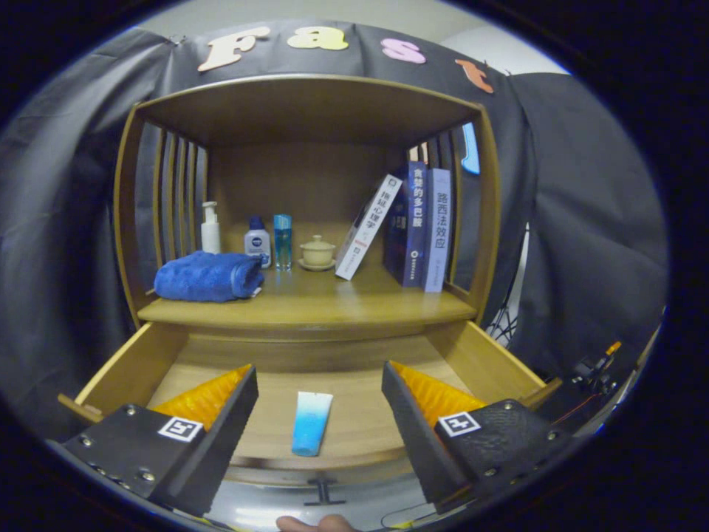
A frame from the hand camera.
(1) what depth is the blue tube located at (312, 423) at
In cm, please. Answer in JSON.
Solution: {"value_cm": 22.7}
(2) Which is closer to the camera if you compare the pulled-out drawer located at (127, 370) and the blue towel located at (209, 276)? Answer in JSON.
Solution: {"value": "pulled-out drawer"}
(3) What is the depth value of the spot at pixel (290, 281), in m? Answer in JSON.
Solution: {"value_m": 0.460}
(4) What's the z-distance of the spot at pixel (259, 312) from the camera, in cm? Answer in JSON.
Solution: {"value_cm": 30.9}
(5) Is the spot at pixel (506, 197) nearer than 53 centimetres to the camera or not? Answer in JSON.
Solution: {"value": false}
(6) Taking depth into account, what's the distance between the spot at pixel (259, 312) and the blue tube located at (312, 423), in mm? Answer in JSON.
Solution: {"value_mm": 184}
